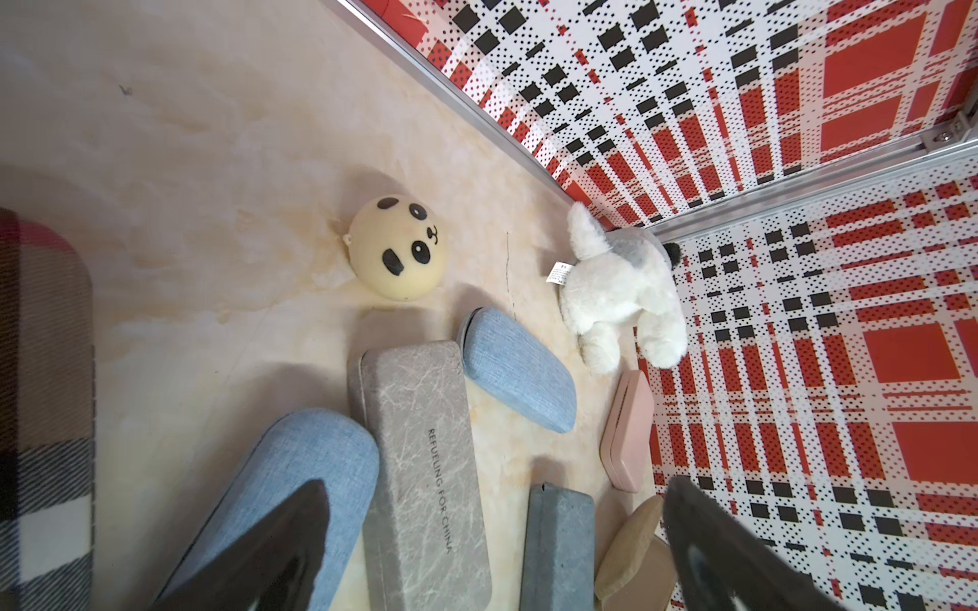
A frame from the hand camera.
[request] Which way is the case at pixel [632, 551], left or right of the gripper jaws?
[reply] Looks like right.
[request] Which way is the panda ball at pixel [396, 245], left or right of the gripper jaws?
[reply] Looks like left.
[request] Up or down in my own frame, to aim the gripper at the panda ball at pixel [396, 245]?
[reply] It's up.
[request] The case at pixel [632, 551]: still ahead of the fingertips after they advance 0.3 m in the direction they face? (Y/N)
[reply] N
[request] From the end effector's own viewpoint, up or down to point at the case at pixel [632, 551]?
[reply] Move down in the image.
